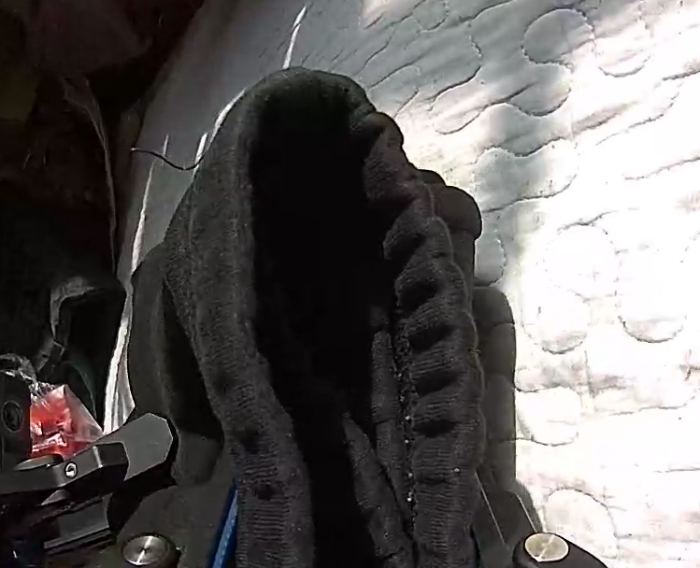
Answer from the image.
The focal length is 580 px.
Q1. What's the length of the vector from the surface at (203, 133) to the surface at (592, 124), in cm? Number only.
A1. 36.3

Q2. Let me know the depth of the surface at (554, 149). In cm, please. Number only.
A2. 13.9

Q3. Determine the distance from the surface at (471, 434) to the surface at (654, 362). In cm, please. Number only.
A3. 4.8

